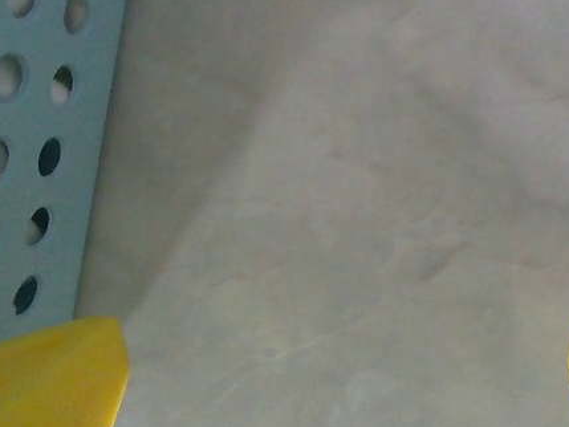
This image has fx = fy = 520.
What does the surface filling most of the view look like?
a greyish, marbled surface
Along the line the hand is pointing, how far ahead of the fingertips does the light-blue perforated plastic basket located at [5, 27] lie (centimetres)? Answer in a sentence.
The light-blue perforated plastic basket located at [5, 27] is 3.1cm ahead.
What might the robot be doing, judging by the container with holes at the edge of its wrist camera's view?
possibly picking from or placing into it
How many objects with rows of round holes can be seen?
one
how much do we shift the wrist sideways to center the fingers on the light-blue perforated plastic basket located at [5, 27]
(in centimetres) Tell me briefly.
Probably 6.5cm left.
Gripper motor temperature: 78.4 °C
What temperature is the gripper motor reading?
78.4 °C
